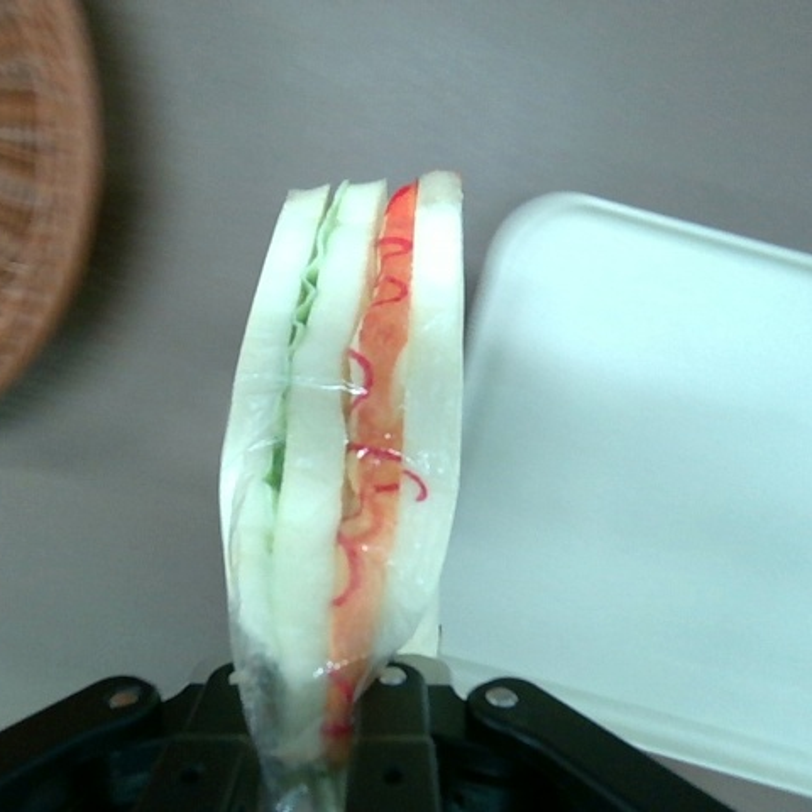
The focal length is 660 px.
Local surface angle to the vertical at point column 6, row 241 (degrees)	86°
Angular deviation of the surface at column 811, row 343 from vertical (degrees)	89°
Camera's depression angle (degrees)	74°
